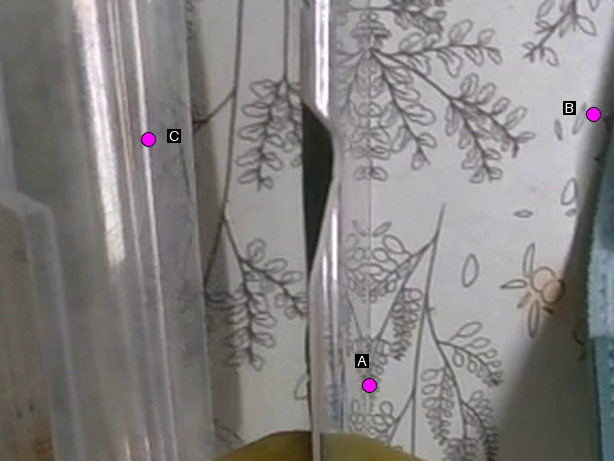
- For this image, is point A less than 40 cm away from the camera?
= yes
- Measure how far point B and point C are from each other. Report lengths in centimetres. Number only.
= 8.1
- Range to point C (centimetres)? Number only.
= 13.3
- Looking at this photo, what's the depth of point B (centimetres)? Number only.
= 15.1
